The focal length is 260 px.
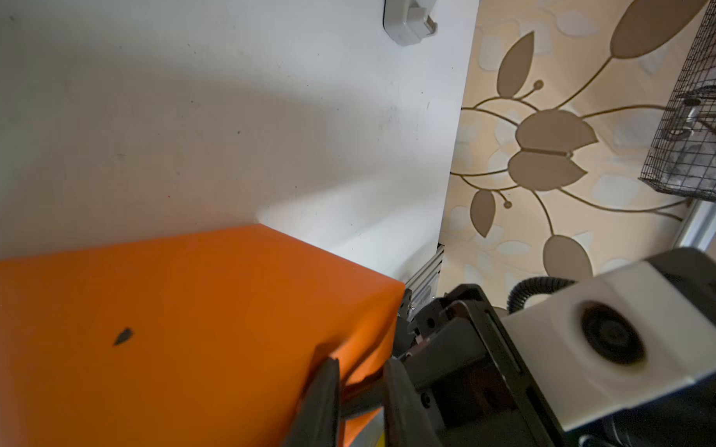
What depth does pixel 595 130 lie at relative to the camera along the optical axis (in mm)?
472

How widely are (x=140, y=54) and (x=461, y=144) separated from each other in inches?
24.06

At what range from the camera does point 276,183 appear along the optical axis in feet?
0.72

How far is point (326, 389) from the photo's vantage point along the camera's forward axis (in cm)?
7.6

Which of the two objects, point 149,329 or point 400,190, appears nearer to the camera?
point 149,329

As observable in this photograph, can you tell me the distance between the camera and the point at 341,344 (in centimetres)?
9.9

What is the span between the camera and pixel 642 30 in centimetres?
41.0

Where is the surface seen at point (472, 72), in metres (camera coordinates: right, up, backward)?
(0.253, 0.311, -0.568)

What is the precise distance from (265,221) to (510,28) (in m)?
0.60

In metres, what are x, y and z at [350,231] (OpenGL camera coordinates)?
(-0.008, -0.009, -0.325)

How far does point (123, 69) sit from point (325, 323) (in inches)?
5.98

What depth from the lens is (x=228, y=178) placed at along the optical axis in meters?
0.18

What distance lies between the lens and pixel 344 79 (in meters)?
0.25

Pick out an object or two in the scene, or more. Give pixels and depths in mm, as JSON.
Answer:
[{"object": "small dark nick", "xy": [123, 336], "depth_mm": 87}]

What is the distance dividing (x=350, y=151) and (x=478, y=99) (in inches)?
17.32

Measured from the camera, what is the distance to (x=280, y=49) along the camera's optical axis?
0.19m

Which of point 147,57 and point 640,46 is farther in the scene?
point 640,46

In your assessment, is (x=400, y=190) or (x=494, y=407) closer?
(x=494, y=407)
